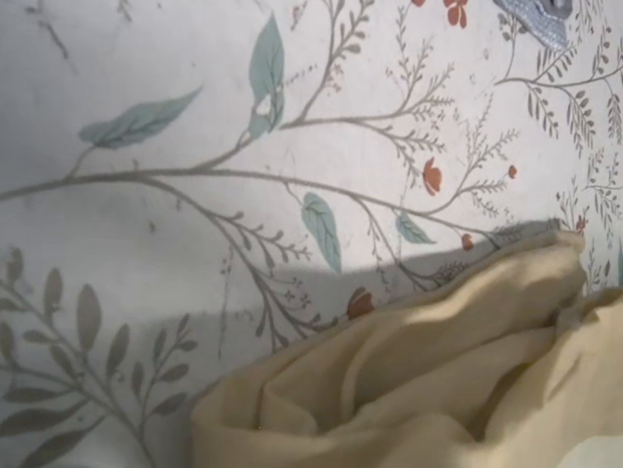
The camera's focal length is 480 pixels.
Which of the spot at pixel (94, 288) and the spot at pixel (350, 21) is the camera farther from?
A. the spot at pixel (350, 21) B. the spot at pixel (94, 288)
A

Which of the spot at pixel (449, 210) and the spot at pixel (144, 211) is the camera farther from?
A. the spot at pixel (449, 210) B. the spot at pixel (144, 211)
A

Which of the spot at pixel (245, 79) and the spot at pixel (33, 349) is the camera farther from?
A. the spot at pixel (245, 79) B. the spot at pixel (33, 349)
A

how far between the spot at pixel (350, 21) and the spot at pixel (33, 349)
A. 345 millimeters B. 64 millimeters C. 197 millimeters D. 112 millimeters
D

